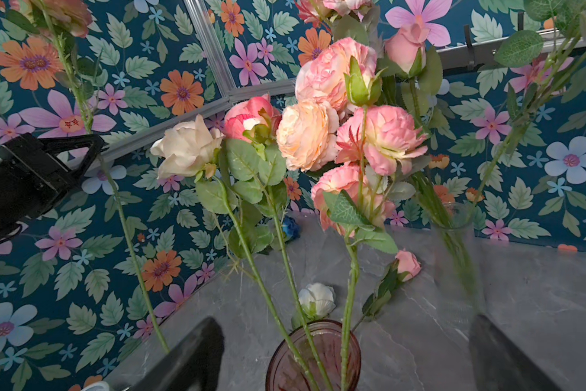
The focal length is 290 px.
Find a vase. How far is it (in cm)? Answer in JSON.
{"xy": [457, 251], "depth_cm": 45.6}
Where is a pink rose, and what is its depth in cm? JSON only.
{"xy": [310, 122], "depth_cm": 27.5}
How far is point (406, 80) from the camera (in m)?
0.368
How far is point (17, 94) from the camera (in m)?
0.547
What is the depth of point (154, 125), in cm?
74.8
